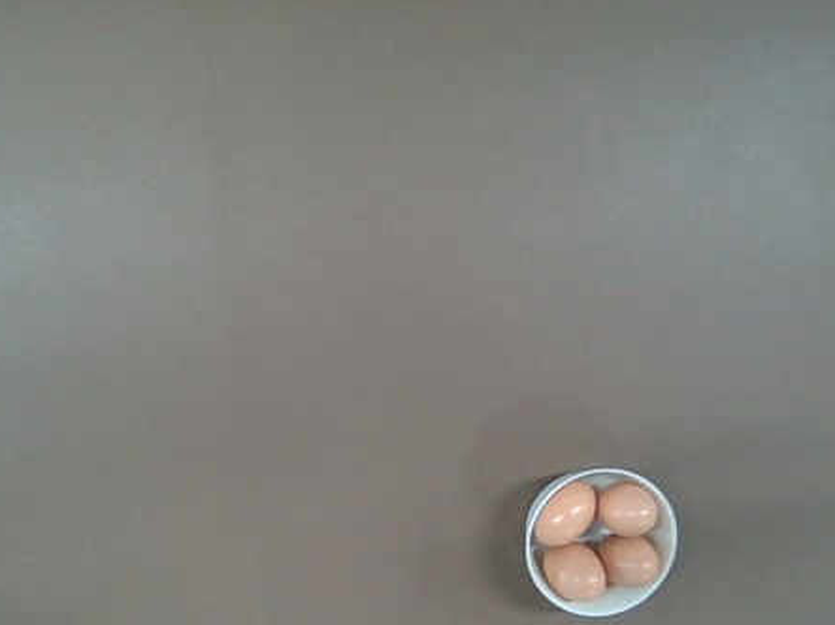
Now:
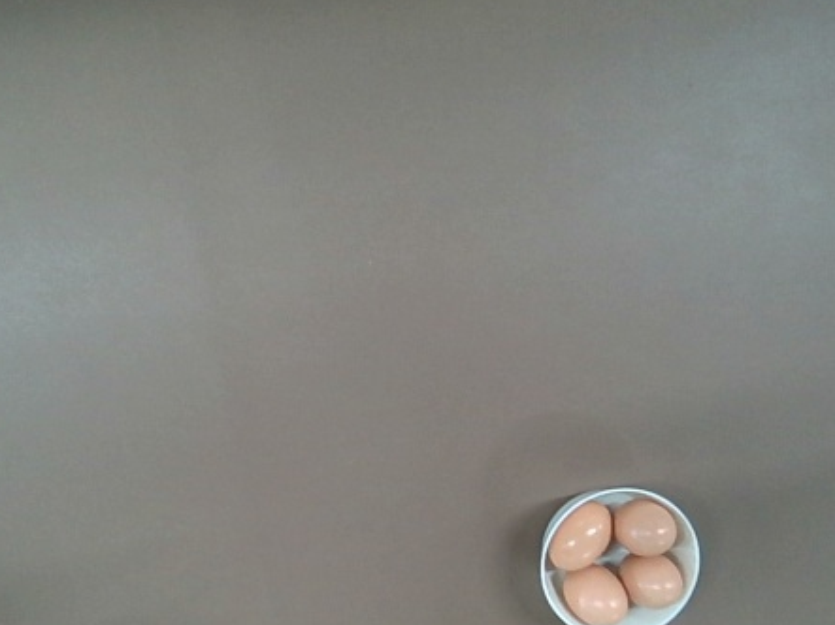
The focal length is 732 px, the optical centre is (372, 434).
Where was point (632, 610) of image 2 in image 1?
[609, 588]
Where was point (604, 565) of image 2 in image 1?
[584, 543]
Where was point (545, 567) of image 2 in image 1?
[530, 541]
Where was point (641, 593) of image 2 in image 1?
[619, 572]
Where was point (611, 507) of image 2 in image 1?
[597, 487]
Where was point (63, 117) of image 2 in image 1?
[88, 51]
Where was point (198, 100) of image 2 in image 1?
[228, 49]
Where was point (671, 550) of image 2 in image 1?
[651, 532]
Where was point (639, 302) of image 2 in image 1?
[640, 292]
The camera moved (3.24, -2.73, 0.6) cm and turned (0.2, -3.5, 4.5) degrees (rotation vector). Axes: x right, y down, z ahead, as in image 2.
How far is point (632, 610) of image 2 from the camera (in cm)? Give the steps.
Same point in image 1: (609, 588)
Lens distortion: small
With the camera's turn undone = (609, 588) rotated by (-0.2, 3.5, -4.5) degrees = (671, 573)
Parallax in x = 671 - 632 = 39 px
Pixels from centre = 671 - 372 = 299 px
Depth = (focal length × move right - pixels from centre × move ahead) / parallax = (732 × 3.24 - 299 × 0.6) / 39 = (2371.68 - 179.4) / 39 = 2192.28 / 39 = 56.2 cm
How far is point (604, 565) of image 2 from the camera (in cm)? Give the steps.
Same point in image 1: (584, 543)
Lens distortion: small
With the camera's turn undone = (584, 543) rotated by (-0.2, 3.5, -4.5) degrees = (642, 529)
Parallax in x = 642 - 604 = 38 px
Pixels from centre = 642 - 372 = 270 px
Depth = (focal length × move right - pixels from centre × move ahead) / parallax = (732 × 3.24 - 270 × 0.6) / 38 = (2371.68 - 162) / 38 = 2209.68 / 38 = 58.1 cm
